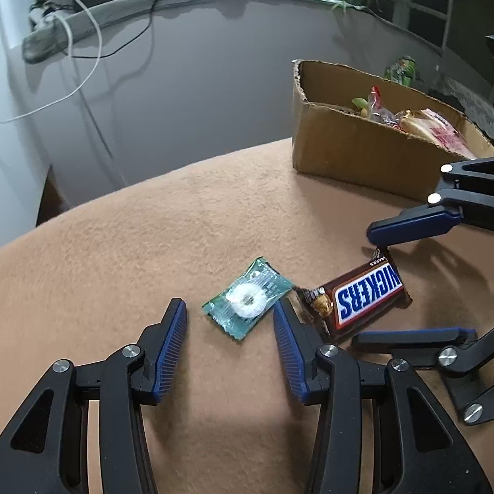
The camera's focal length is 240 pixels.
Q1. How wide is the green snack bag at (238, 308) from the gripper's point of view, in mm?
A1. 23 millimeters

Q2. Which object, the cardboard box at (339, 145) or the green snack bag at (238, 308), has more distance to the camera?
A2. the cardboard box

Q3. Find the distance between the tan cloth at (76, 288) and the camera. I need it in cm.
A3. 13.0 centimeters

